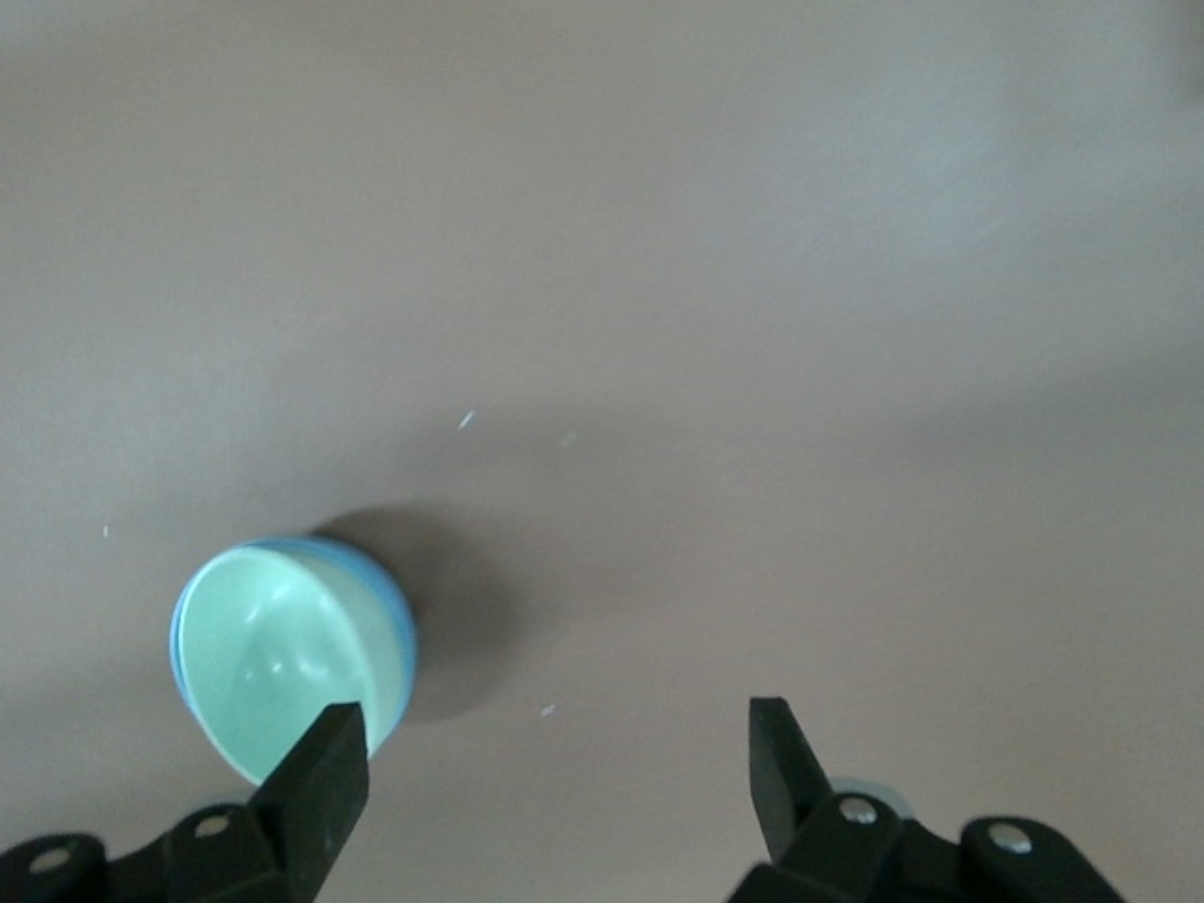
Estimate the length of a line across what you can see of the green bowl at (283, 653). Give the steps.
Real span ~ 12.7 cm
Edges: (175, 684), (411, 621)
Span in the image = sqrt((411 - 175)**2 + (684 - 621)**2) = 244 px
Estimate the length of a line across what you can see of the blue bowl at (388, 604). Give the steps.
Real span ~ 12.6 cm
Edges: (176, 681), (412, 624)
Span in the image = sqrt((412 - 176)**2 + (681 - 624)**2) = 243 px
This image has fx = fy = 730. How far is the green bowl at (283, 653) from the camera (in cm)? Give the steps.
Distance from the camera = focal length * real span / span in the image = 730 * 12.7 / 244 = 38.0 cm
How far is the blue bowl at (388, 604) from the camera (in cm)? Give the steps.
Distance from the camera = focal length * real span / span in the image = 730 * 12.6 / 243 = 37.9 cm
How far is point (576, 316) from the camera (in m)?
0.396
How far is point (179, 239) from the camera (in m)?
0.405
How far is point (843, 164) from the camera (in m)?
0.370
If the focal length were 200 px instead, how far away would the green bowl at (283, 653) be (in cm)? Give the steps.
Distance from the camera = focal length * real span / span in the image = 200 * 12.7 / 244 = 10.4 cm
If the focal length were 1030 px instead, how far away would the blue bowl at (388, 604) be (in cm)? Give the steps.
Distance from the camera = focal length * real span / span in the image = 1030 * 12.6 / 243 = 53.4 cm
